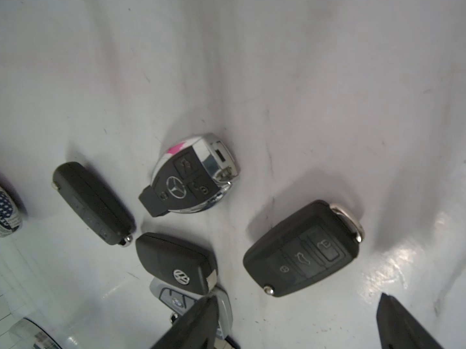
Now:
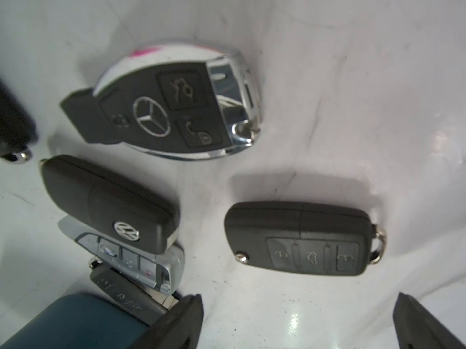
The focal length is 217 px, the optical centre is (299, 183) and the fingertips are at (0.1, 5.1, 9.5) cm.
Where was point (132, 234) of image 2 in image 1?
[184, 279]
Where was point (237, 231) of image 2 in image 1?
[252, 262]
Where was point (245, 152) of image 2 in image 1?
[239, 195]
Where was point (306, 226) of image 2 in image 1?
[283, 233]
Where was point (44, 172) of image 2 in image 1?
[136, 246]
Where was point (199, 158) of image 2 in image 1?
[206, 205]
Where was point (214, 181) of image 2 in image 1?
[228, 224]
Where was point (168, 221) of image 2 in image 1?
[205, 262]
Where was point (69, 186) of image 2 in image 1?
[147, 251]
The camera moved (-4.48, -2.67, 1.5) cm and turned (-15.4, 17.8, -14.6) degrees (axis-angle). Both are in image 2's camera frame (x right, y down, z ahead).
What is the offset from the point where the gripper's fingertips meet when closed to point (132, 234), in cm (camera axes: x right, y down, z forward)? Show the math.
In image 1: (184, 279)
Lens distortion: small
Without the rotation = (184, 279) rotated by (15.4, -17.8, 14.6) degrees = (71, 185)
Parallax in x = 71 - 132 = -61 px
Pixels from centre = 71 - 299 = -228 px
Depth = (focal length * move right - pixels from centre * move ahead) / parallax = (217 * (-4.48) - (-228) * 1.5) / (-61) = (-972.16 - (-342)) / (-61) = -630.16 / (-61) = 10.3 cm
Right of the camera = (x - centre x) * depth / focal length = (132 - 299) * 10.3 / 217 = -7.9 cm
Down from the camera = (y - centre y) * depth / focal length = (234 - 183) * 10.3 / 217 = 2.4 cm
From the fingertips = (right, down, depth) - fingertips = (-7.9, 2.4, 10.3) - (0.1, 5.1, 9.5) = (-8.0, -2.7, 0.8) cm
If I closed now, would that point be between the fingertips? no
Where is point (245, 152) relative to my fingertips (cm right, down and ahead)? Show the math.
In image 1: (239, 195)
Lens distortion: small
Without the rotation = (239, 195) rotated by (15.4, -17.8, 14.6) degrees = (160, 105)
Parallax in x = 160 - 245 = -85 px
Pixels from centre = 160 - 299 = -139 px
Depth = (focal length * move right - pixels from centre * move ahead) / parallax = (217 * (-4.48) - (-139) * 1.5) / (-85) = (-972.16 - (-208.5)) / (-85) = -763.66 / (-85) = 9.0 cm
Right of the camera = (x - centre x) * depth / focal length = (245 - 299) * 9.0 / 217 = -2.2 cm
Down from the camera = (y - centre y) * depth / focal length = (152 - 183) * 9.0 / 217 = -1.3 cm
From the fingertips = (right, down, depth) - fingertips = (-2.2, -1.3, 9.0) - (0.1, 5.1, 9.5) = (-2.3, -6.4, -0.5) cm
If I closed now, would that point be between the fingertips? no
